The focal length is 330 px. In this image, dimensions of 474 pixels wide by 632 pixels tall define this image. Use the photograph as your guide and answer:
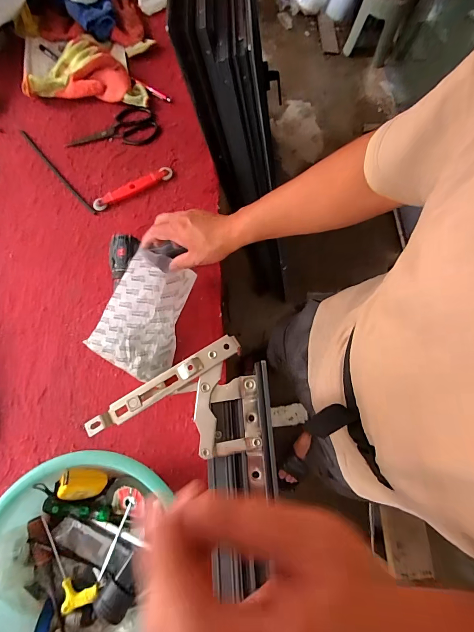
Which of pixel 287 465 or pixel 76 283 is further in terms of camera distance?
pixel 287 465

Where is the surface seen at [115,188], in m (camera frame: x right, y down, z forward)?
(-0.284, -0.295, 0.772)

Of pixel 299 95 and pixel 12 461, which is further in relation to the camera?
pixel 299 95

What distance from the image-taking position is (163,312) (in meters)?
0.564

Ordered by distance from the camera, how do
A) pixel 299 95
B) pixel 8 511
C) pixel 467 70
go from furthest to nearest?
pixel 299 95 → pixel 8 511 → pixel 467 70

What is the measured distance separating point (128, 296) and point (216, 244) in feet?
0.593

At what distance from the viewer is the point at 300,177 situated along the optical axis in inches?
18.59

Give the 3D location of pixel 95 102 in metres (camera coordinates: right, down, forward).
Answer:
(-0.366, -0.553, 0.859)

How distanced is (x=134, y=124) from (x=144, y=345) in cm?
58.0

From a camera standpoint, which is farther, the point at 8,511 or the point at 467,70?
the point at 8,511

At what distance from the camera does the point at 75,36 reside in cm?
87.2

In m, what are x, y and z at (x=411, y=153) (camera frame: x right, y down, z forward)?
(0.169, -0.157, 0.320)

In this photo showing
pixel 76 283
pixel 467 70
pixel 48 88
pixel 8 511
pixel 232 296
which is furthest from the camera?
pixel 232 296

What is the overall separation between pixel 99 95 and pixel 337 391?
0.927m

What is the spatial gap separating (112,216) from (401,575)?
1341mm

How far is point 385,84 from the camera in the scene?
222.7 cm

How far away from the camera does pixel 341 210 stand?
0.461m

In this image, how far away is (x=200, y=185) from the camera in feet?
2.559

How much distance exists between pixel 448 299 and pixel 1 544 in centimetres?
65.8

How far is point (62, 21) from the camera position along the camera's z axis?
38.65 inches

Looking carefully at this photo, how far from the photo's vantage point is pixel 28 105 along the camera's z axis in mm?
857

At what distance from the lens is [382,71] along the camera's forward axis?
2.255 m

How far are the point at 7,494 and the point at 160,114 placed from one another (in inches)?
34.41
